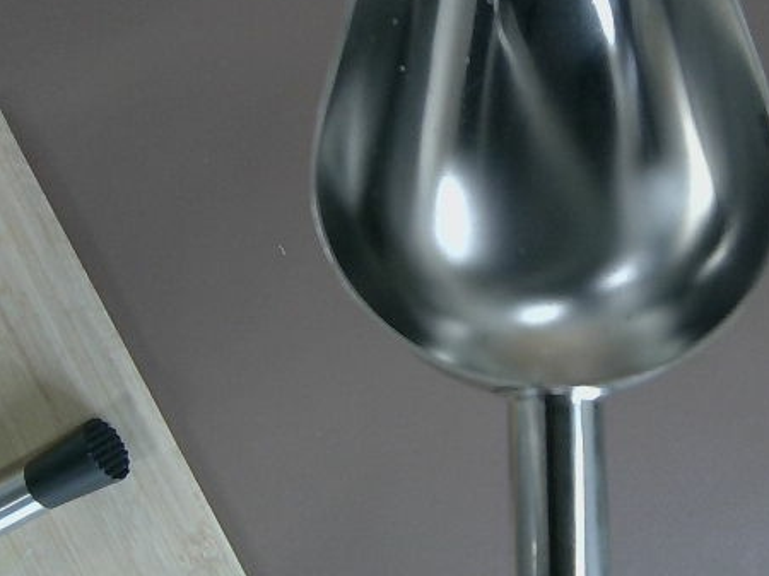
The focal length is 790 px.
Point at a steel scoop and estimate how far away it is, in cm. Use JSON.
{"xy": [549, 158], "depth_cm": 12.7}
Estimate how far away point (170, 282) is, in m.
0.403
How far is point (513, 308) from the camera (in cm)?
13.0
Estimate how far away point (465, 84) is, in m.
0.127
